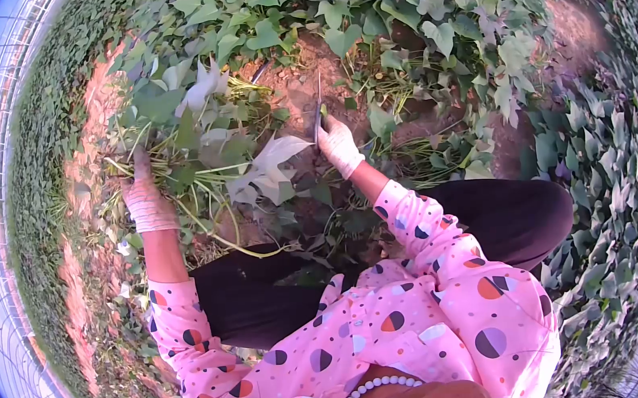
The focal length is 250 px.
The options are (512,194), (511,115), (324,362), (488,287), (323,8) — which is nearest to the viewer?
(488,287)

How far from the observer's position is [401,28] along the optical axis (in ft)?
2.170

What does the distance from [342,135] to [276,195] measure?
0.572ft

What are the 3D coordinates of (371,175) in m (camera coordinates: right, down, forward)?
(0.093, -0.041, 0.430)

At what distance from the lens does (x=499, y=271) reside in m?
0.216

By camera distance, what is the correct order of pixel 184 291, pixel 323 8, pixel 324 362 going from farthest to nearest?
pixel 323 8 → pixel 184 291 → pixel 324 362

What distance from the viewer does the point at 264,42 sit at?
1.546ft

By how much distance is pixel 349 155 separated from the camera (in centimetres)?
43.6

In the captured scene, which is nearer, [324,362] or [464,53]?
[324,362]

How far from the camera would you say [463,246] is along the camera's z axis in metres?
0.319

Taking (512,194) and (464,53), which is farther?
(464,53)

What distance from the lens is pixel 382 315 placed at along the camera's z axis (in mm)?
279

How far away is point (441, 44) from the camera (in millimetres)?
427

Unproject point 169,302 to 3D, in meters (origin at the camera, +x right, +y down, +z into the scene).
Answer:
(-0.213, 0.148, 0.283)

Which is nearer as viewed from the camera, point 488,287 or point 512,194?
point 488,287

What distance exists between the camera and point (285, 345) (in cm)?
29.8

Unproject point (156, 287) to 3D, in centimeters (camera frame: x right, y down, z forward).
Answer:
(-23.1, 12.6, 27.9)

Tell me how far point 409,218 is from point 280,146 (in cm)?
24.5

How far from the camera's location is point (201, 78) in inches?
15.27

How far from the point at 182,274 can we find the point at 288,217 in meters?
0.311

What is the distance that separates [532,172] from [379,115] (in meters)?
0.647

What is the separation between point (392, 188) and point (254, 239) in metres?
0.552

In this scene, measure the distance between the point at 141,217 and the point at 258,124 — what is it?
1.833 ft
